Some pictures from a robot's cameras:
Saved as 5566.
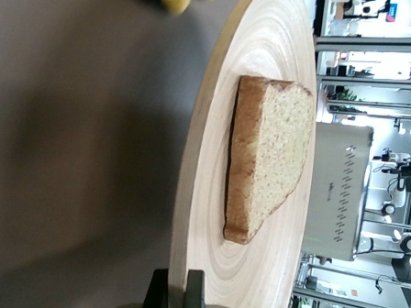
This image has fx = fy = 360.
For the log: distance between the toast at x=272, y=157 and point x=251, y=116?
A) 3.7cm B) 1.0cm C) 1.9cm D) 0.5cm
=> A)
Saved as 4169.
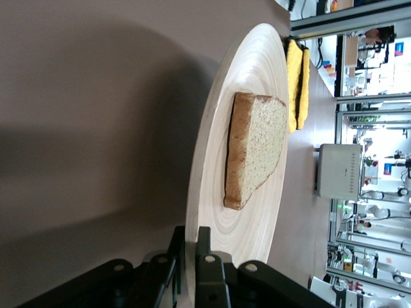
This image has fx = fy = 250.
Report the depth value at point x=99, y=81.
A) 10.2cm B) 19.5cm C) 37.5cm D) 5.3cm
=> B)
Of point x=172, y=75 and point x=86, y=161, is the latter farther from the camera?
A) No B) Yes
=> A)
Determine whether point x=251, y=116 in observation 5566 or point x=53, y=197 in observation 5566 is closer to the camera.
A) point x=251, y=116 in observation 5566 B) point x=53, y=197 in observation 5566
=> B)
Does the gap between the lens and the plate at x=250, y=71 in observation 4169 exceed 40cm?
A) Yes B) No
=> B)
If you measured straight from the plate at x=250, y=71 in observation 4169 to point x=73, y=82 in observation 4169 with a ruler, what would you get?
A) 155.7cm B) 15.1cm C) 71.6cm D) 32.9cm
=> B)
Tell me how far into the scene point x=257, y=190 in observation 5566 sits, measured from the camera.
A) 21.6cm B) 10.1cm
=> A)
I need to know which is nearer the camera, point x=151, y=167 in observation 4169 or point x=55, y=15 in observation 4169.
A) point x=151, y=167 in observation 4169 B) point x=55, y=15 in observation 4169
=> B)
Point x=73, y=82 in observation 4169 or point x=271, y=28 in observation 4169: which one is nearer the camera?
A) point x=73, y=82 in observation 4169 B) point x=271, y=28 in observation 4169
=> A)
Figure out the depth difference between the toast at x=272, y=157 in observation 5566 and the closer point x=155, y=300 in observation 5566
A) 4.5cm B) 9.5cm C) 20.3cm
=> B)
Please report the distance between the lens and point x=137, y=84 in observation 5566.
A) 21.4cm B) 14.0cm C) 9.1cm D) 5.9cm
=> A)
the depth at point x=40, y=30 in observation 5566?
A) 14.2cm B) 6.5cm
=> A)
